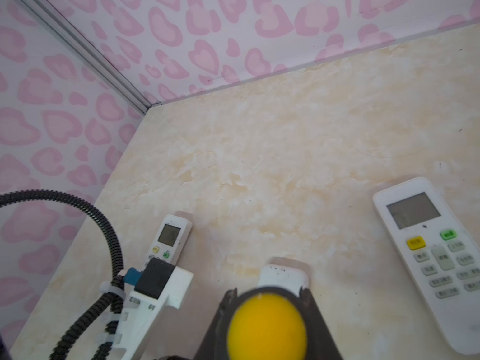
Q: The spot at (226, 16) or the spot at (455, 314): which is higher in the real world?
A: The spot at (226, 16).
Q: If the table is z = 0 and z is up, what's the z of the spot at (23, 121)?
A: 16.0 centimetres.
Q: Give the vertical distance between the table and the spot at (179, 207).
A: 0.0 centimetres.
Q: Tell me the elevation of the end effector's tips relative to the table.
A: 14.4 centimetres.
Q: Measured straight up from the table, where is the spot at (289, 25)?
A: 5.6 centimetres.
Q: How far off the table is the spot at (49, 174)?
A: 7.4 centimetres.
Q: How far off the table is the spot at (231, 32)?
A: 7.9 centimetres.
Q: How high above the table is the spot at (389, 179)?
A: 0.0 centimetres.
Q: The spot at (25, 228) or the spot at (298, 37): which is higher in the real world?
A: The spot at (25, 228).
